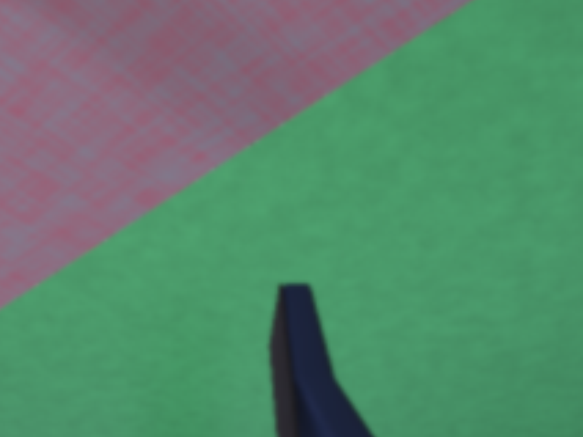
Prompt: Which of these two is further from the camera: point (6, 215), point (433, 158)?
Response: Point (433, 158).

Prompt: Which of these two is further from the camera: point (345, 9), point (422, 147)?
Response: Point (422, 147).

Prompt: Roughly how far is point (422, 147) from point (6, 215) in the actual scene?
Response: Around 1.27 metres.

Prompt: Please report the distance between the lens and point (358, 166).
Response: Around 1.61 metres.

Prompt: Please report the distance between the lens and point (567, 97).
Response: Around 1.51 metres.

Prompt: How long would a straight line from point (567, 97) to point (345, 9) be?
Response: Around 1.32 metres.

